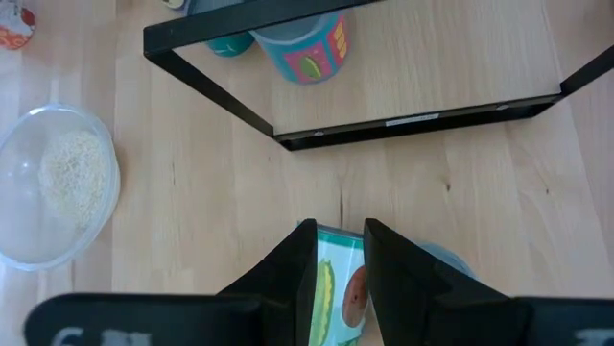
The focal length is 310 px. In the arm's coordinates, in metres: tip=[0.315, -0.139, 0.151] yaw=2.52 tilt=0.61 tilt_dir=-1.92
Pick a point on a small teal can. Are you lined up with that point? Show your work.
Small teal can: pixel (303, 43)
Spot straight below the gripper: (354, 239)
Error right in the picture ~ -0.024 m
Error up in the picture ~ 0.117 m
Picture right, in the arm's axes = (cos(yaw), sin(yaw)) = (cos(2.52), sin(2.52)) = (-0.813, 0.582)
Picture up, in the arm's axes = (-sin(yaw), cos(yaw)) = (-0.582, -0.813)
Move = error right * picture right + error up * picture up = -0.024 * (-0.813, 0.582) + 0.117 * (-0.582, -0.813) = (-0.049, -0.109) m
Target = tip + move = (0.315, -0.139) + (-0.049, -0.109) = (0.266, -0.248) m
Length of the move = sqrt((-0.049)**2 + (-0.109)**2) = 0.120 m
Lined up (within 0.02 m)? 0.120 >= 0.02, so no
